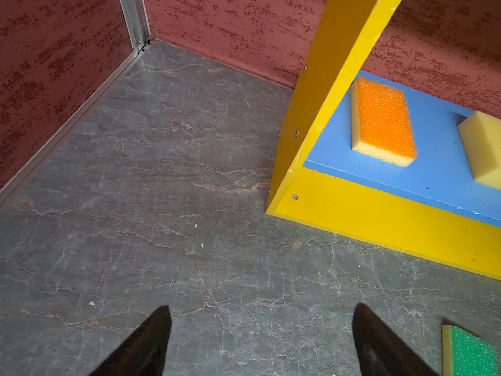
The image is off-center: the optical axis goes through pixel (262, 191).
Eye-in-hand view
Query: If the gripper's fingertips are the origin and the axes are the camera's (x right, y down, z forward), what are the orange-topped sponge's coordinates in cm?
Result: 14.0, -11.0, 15.6
